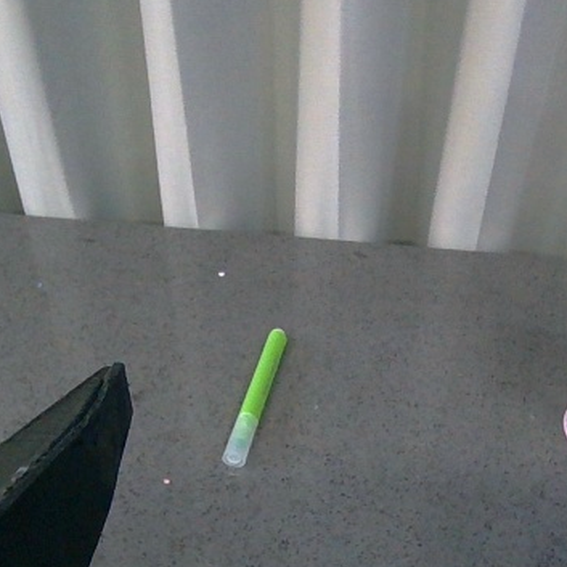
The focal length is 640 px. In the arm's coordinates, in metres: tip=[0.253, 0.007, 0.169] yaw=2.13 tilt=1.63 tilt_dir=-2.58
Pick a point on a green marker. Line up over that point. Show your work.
Green marker: pixel (240, 440)
Where the gripper would land: below the image
Gap right in the image ≈ -0.059 m
Gap up in the image ≈ 0.251 m
Image right, in the arm's axes = (cos(yaw), sin(yaw)) = (cos(2.13), sin(2.13)) = (-0.531, 0.848)
Image up, in the arm's axes = (-sin(yaw), cos(yaw)) = (-0.848, -0.531)
Move = gap right × image right + gap up × image up = -0.059 × (-0.531, 0.848) + 0.251 × (-0.848, -0.531) = (-0.182, -0.183) m
Target = tip + move = (0.253, 0.007) + (-0.182, -0.183) = (0.071, -0.176) m
Distance to move = √((-0.182)² + (-0.183)²) = 0.258 m
Lined up before moving (within 0.02 m)? 0.258 ≥ 0.02, so no
